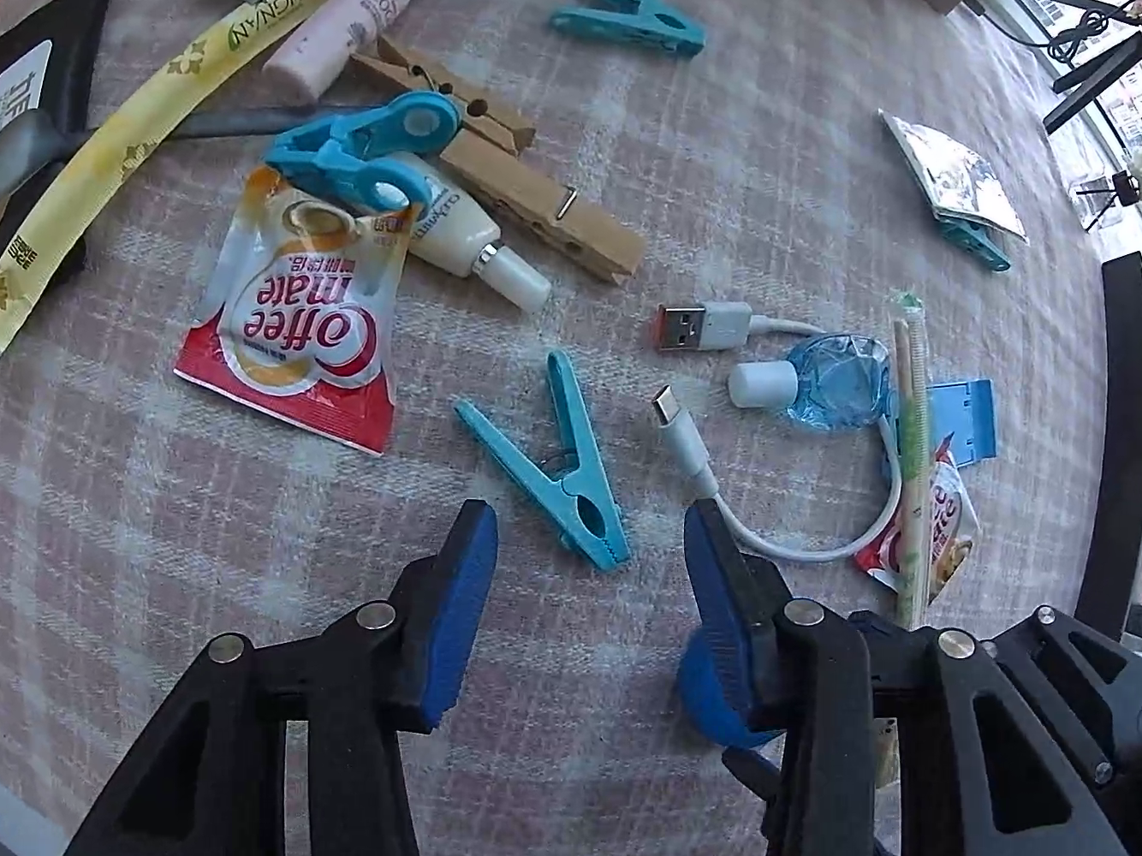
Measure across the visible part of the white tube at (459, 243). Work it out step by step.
Real span ≈ 1.8 cm
Edge pixels: (441, 269), (484, 209)
Apparent span = √((484 - 441)² + (269 - 209)²) = 74 px
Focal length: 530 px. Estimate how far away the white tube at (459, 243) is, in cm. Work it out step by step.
Depth = focal length · real span / apparent span = 530 · 1.8 / 74 = 12.9 cm
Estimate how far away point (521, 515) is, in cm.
12.8
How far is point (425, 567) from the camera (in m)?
0.090
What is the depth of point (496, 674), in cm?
12.1
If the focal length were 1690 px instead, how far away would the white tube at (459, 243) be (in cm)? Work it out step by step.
Depth = focal length · real span / apparent span = 1690 · 1.8 / 74 = 41.1 cm
